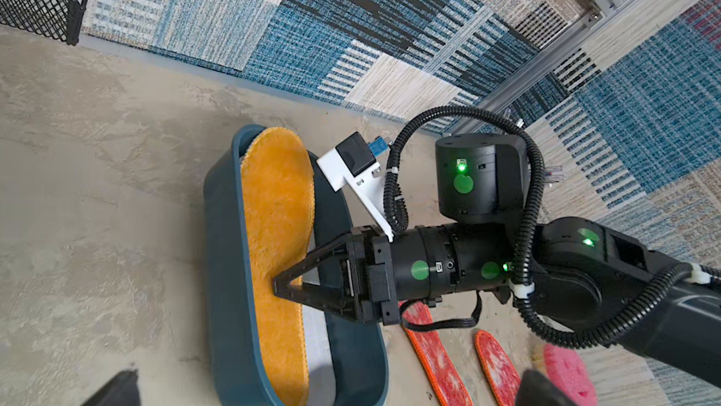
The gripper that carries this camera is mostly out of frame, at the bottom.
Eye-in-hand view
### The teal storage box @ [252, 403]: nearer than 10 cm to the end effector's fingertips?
No.

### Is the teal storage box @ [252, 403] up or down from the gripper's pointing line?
Down.

